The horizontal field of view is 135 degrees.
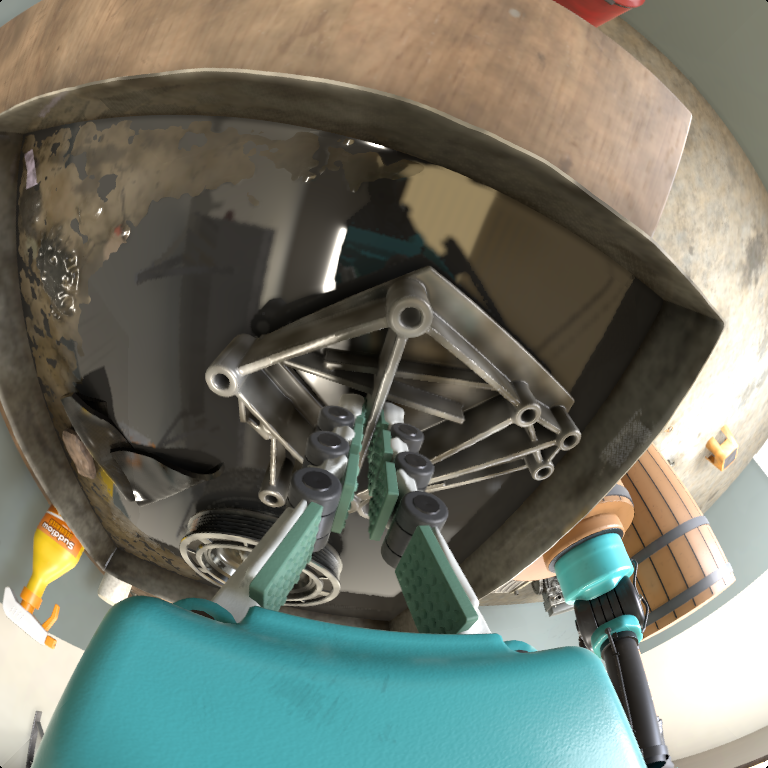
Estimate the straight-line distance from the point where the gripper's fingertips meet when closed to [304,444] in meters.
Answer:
0.037

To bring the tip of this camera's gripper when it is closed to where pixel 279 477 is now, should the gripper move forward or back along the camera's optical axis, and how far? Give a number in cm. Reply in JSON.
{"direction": "forward", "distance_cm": 3.4}

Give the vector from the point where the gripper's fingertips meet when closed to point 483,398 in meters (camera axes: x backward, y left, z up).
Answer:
(-0.019, -0.061, 0.016)

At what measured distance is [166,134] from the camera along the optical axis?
10.3 centimetres

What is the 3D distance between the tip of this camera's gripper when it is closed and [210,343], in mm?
105

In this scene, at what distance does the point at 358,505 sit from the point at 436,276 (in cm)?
12.4

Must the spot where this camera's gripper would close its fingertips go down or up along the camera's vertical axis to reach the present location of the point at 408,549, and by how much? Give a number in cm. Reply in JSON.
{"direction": "down", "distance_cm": 2.4}

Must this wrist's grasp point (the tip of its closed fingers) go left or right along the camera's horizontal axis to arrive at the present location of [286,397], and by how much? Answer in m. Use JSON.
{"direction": "left", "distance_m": 0.043}

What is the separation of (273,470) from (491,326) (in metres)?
0.137

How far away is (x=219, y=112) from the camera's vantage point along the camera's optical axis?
9.8 cm

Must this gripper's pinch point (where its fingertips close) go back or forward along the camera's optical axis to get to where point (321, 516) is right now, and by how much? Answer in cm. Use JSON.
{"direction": "back", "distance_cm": 6.3}

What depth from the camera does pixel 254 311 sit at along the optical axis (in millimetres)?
159

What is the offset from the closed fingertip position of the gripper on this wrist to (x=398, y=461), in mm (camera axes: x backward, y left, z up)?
(37, -13, -3)

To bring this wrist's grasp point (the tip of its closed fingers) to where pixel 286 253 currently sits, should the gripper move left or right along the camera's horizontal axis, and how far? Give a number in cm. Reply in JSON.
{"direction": "left", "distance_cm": 3.9}

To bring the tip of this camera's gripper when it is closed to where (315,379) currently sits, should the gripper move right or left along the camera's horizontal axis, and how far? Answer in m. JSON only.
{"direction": "left", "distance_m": 0.026}

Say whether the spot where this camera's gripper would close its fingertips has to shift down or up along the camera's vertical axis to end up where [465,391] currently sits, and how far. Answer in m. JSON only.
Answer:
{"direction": "up", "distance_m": 0.020}

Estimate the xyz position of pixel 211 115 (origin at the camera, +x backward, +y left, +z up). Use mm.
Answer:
(-101, 81, 126)

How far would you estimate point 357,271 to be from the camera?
15.0cm

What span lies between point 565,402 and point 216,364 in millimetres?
182

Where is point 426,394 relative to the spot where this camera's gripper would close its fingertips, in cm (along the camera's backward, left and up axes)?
(-1.5, -2.9, 1.8)
